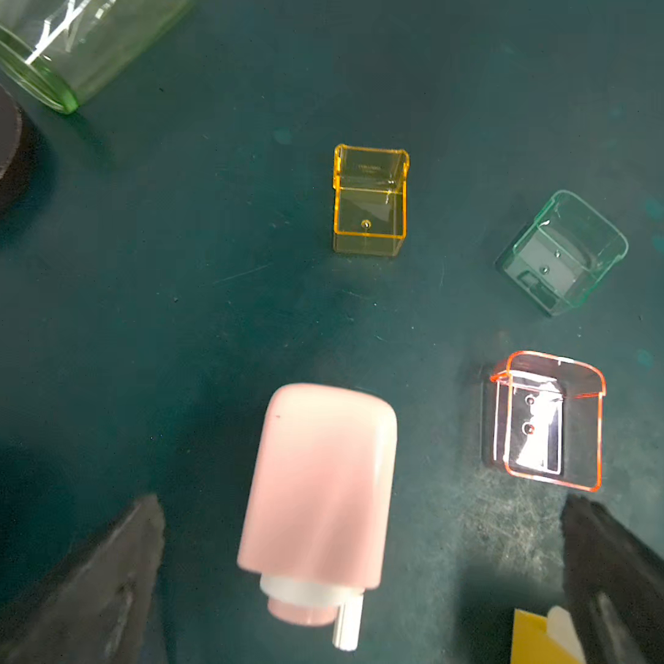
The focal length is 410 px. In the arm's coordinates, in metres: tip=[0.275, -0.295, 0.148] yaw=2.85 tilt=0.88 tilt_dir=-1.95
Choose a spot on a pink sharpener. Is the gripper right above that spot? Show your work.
Pink sharpener: at (324, 482)
Going straight down, the gripper lands at: (349, 506)
Error right in the image ≈ -0.010 m
Error up in the image ≈ 0.008 m
Image right, in the arm's axes = (cos(yaw), sin(yaw)) = (cos(2.85), sin(2.85)) = (-0.958, 0.287)
Image up, in the arm's axes = (-sin(yaw), cos(yaw)) = (-0.287, -0.958)
Move = error right * image right + error up * image up = -0.010 * (-0.958, 0.287) + 0.008 * (-0.287, -0.958) = (0.007, -0.011) m
Goal = tip + move = (0.275, -0.295) + (0.007, -0.011) = (0.282, -0.306) m
Length of the move = sqrt(0.007^2 + (-0.011)^2) = 0.013 m
Lined up (within 0.02 m)? 0.013 < 0.02, so yes
